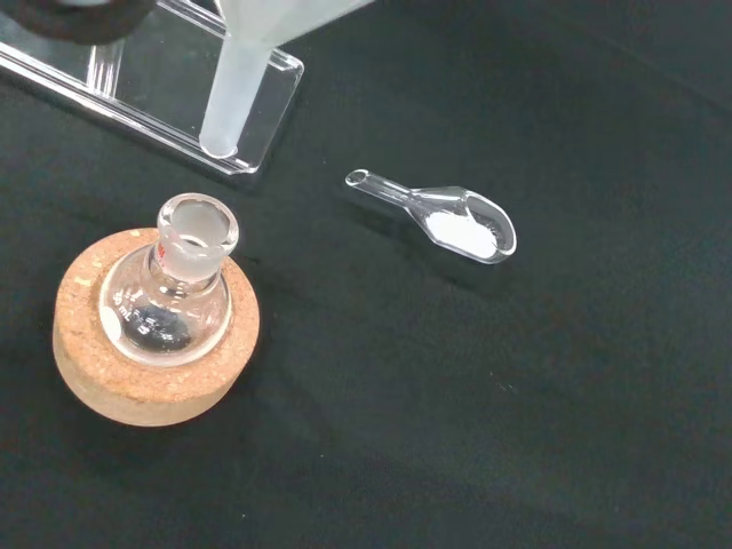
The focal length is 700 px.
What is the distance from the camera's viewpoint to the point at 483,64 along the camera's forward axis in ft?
1.669

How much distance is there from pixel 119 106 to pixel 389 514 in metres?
0.238

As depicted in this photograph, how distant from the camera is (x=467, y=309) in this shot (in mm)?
389

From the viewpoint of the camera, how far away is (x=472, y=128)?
0.468 m

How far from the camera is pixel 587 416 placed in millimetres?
387

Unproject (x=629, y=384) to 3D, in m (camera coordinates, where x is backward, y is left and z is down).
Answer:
(-0.413, -0.153, 0.064)

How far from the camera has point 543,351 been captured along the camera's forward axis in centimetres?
39.7

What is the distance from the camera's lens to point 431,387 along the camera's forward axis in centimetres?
35.4

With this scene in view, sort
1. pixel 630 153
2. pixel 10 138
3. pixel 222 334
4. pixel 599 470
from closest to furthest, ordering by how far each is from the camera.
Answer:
1. pixel 222 334
2. pixel 10 138
3. pixel 599 470
4. pixel 630 153

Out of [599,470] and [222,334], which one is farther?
[599,470]

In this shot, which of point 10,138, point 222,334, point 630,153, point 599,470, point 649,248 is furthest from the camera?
point 630,153

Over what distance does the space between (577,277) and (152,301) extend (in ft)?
0.905

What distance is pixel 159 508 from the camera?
27.3cm

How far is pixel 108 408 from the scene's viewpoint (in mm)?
271

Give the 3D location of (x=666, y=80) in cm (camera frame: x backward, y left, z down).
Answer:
(-61.1, -25.7, -16.9)

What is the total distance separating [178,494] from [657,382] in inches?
11.35

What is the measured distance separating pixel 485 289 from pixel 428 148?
0.102 meters

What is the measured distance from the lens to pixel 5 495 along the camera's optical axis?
25.4 cm

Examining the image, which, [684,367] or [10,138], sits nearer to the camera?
[10,138]

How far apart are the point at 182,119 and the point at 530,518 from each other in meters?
0.267

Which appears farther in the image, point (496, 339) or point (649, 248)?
point (649, 248)

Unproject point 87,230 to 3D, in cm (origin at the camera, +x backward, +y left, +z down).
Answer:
(-31.7, 12.7, -2.0)

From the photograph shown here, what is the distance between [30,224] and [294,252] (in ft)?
0.397
